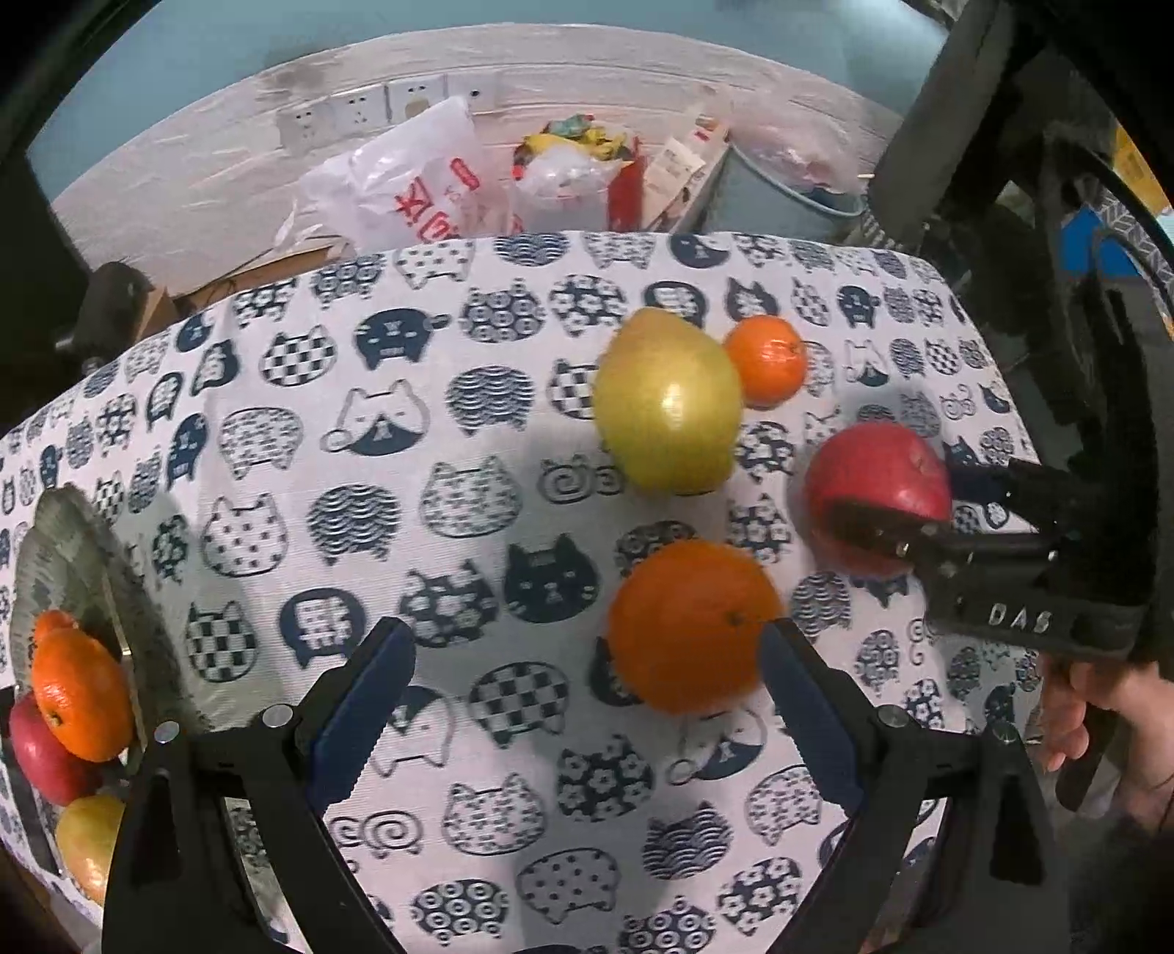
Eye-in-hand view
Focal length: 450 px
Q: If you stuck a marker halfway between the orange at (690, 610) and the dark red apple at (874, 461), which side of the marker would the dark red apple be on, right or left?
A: Right.
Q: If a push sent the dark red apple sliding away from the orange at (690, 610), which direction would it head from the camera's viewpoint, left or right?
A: Right.
